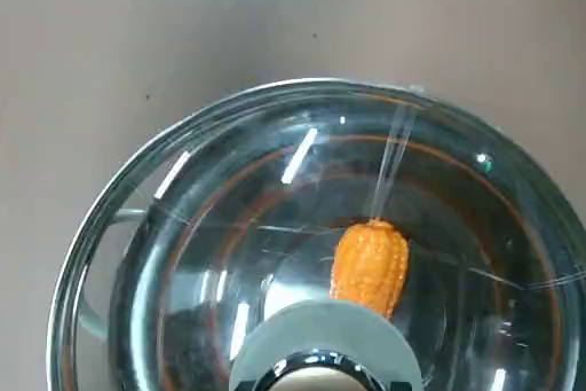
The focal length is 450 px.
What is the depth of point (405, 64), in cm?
34.7
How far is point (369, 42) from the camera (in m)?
0.347
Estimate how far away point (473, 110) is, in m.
0.347
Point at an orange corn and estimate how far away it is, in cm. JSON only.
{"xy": [372, 252], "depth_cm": 25.8}
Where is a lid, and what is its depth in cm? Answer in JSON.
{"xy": [245, 196], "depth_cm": 24.7}
